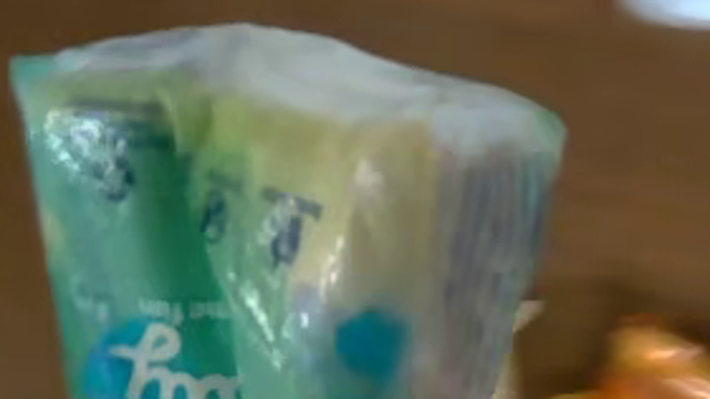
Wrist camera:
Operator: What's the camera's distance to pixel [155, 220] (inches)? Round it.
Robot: about 4 inches
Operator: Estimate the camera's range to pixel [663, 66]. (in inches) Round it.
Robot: about 12 inches
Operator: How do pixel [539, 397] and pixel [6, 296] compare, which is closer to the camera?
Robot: pixel [539, 397]
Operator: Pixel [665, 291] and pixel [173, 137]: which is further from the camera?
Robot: pixel [665, 291]
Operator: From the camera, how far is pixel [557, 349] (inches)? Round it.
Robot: about 11 inches
